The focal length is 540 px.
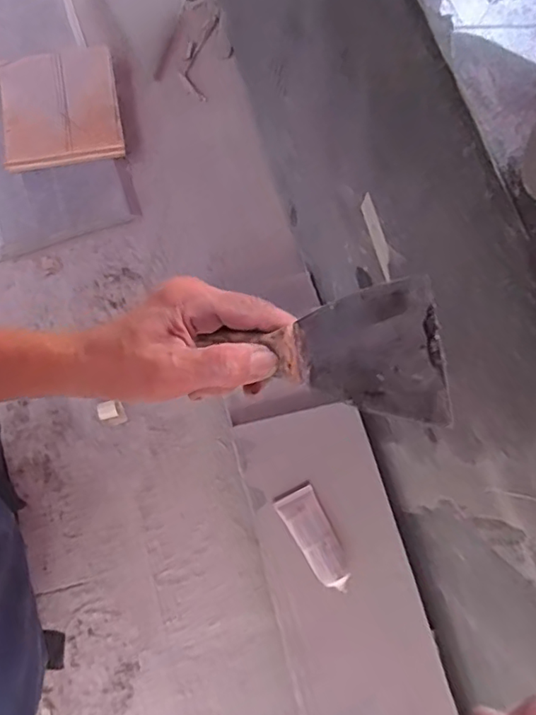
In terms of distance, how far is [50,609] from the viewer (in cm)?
65.9

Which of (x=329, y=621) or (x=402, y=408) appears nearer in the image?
(x=402, y=408)

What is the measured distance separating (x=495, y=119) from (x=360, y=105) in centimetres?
16.1

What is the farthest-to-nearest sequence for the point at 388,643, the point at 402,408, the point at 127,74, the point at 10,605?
the point at 127,74
the point at 388,643
the point at 10,605
the point at 402,408

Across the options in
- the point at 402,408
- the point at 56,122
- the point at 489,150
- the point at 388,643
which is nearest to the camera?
the point at 402,408

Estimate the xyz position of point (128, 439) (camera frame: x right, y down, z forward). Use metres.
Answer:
(-0.189, 0.103, 0.703)

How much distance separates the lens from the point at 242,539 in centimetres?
71.1

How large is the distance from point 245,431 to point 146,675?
0.309 metres

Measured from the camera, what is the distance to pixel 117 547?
2.238 ft

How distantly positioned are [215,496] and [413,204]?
16.97 inches

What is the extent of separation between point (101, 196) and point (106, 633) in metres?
0.553

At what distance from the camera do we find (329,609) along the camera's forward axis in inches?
25.26

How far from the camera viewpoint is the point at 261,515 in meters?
0.645

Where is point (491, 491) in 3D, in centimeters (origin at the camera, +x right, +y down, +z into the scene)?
(16.1, 9.7, 49.3)

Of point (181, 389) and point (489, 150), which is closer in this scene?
point (181, 389)

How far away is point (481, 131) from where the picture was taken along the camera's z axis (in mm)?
359

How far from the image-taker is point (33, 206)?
0.706 m

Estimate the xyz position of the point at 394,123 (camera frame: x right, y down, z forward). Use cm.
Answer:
(9.5, -19.0, 44.6)

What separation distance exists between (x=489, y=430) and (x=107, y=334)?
0.988 feet

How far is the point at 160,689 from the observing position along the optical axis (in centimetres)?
68.0

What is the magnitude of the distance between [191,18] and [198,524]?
29.90 inches

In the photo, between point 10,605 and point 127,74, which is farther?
point 127,74

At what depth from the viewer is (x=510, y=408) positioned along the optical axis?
1.420ft
